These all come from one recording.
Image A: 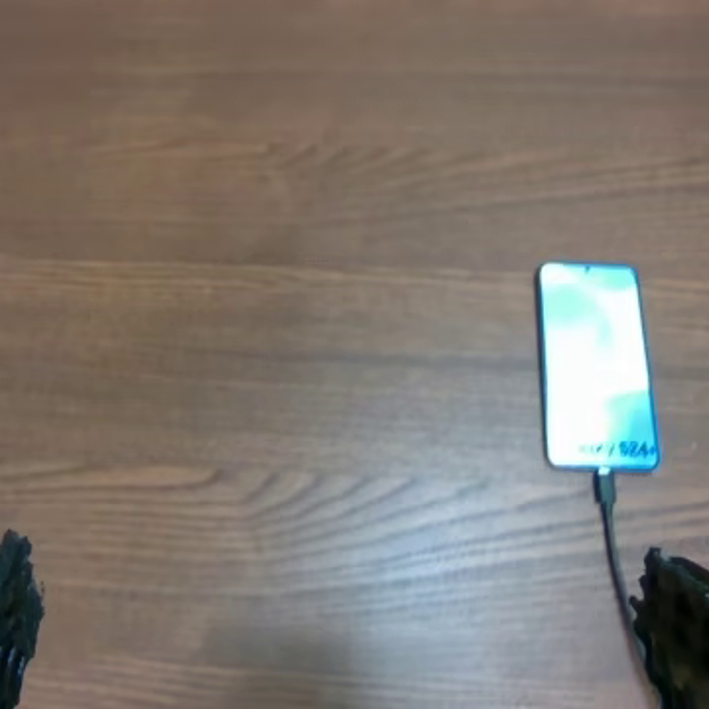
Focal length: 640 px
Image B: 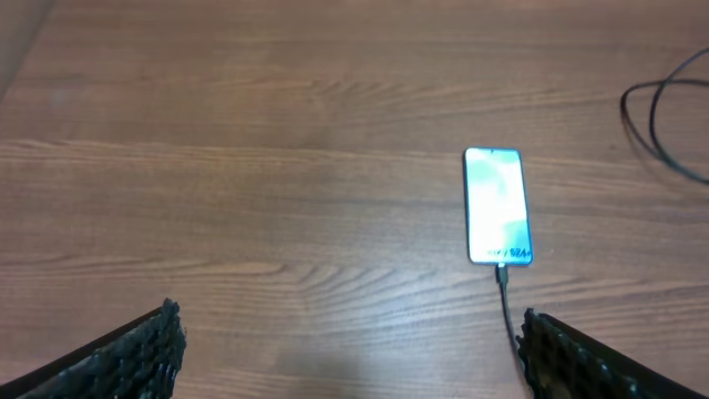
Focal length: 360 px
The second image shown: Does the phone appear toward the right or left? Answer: right
